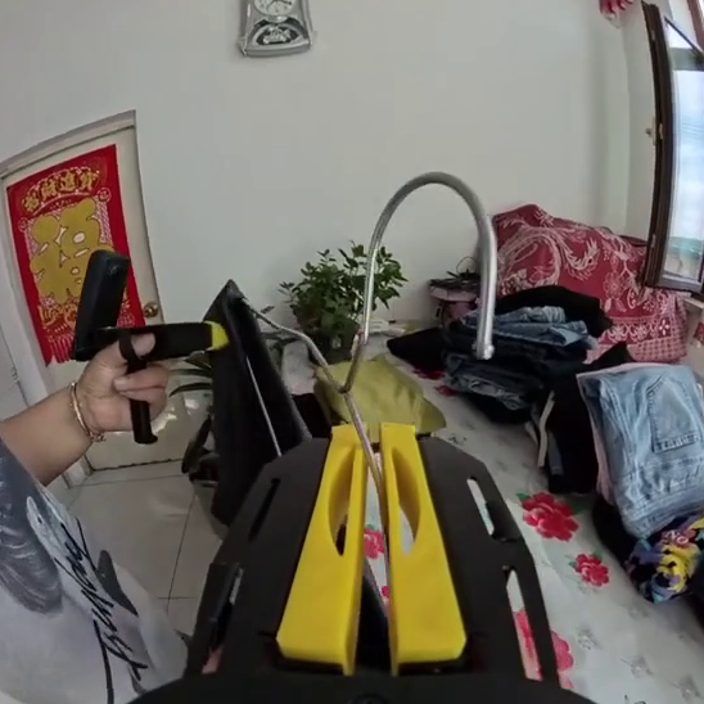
Tell me the distance between the camera and the spot at (163, 265). A rough figure will do. Write numbers in words.
Answer:
one hundred thirty-eight centimetres
quick q: the spot at (279, 595) under 10 centimetres from the cam?
Answer:
yes
which is deeper the spot at (445, 298) or the spot at (555, 434)
Answer:
the spot at (445, 298)
In this image, which is closer: the spot at (502, 240) or the spot at (247, 632)?
Answer:
the spot at (247, 632)
